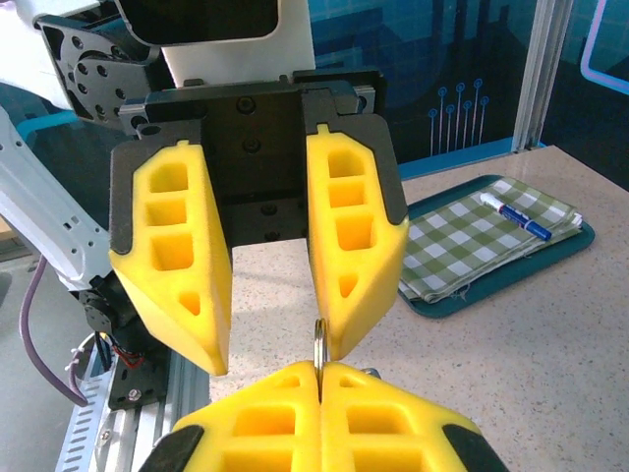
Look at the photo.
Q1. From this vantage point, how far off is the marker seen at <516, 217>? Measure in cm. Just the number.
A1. 59.2

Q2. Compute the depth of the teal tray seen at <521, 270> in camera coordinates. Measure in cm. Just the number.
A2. 53.1

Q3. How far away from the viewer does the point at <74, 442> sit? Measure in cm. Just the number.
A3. 44.4

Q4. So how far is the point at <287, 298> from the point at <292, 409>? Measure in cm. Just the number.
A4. 49.9

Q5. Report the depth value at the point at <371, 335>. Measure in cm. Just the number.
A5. 49.5

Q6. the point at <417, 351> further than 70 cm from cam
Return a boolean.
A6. False

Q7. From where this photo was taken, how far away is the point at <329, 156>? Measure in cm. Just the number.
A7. 11.7

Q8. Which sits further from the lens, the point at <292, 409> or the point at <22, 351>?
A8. point at <22, 351>

